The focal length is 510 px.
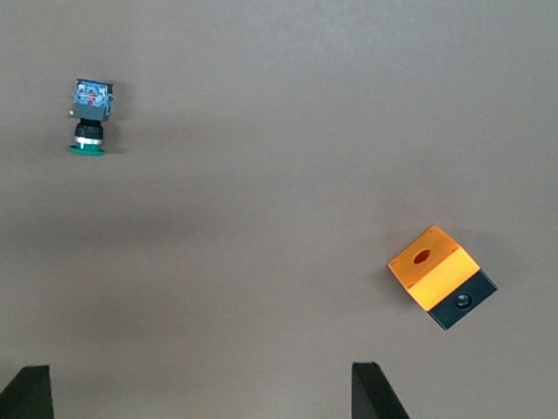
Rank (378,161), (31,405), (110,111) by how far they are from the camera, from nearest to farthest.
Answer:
(31,405)
(110,111)
(378,161)

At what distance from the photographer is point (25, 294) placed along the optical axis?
0.587m

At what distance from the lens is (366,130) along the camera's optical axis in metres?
0.567

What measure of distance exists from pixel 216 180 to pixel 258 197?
2.02 inches

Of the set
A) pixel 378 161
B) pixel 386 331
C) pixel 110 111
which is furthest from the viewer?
pixel 386 331

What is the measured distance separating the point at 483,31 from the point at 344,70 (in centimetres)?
15.1

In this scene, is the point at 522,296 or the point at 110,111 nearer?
the point at 110,111

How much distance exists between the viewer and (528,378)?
26.43 inches

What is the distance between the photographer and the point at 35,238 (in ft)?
1.868

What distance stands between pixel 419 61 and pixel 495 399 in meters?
0.435

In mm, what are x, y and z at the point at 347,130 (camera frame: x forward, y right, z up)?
(565, 74, 87)

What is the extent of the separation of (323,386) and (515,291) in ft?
0.845

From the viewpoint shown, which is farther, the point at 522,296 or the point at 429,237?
the point at 522,296

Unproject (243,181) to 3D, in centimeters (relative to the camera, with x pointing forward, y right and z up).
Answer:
(57.2, -4.0, 3.1)

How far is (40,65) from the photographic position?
51.8cm

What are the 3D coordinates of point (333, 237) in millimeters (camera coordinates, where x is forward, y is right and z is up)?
(598, 62, -31)

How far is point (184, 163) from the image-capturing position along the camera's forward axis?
22.06 inches

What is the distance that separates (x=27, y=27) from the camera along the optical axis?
50.6 cm

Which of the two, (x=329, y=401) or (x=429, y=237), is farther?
(x=329, y=401)

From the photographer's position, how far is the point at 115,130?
1.784 ft

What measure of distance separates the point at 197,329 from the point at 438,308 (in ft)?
0.901

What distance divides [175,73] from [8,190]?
9.12 inches

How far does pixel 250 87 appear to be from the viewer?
1.784ft
